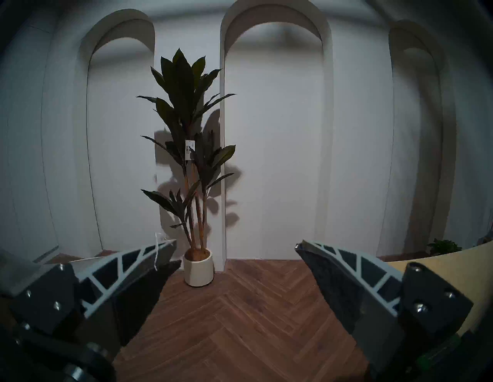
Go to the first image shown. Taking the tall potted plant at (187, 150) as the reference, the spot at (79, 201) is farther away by 31 centimetres.
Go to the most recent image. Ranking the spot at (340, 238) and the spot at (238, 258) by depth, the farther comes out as the spot at (238, 258).
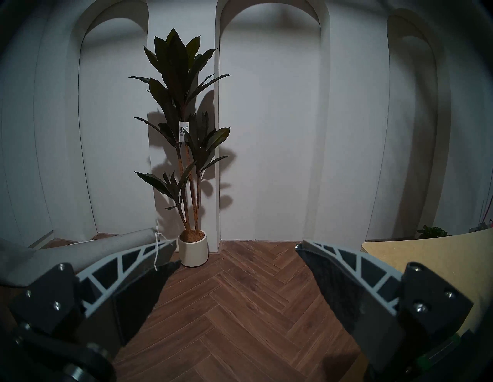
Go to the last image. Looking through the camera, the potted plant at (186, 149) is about 121 centimetres away.
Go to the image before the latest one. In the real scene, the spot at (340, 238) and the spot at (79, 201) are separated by 224 centimetres, point to point.
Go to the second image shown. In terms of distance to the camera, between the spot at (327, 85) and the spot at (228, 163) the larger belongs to the spot at (228, 163).
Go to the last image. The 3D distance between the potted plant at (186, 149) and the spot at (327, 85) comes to 109 centimetres.
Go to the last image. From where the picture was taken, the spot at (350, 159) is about 135 centimetres away.
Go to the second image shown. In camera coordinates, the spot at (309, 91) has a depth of 139 centimetres.
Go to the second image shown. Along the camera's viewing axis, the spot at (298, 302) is 107 centimetres out.
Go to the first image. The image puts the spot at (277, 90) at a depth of 142 centimetres.
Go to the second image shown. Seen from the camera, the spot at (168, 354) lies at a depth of 73 centimetres.
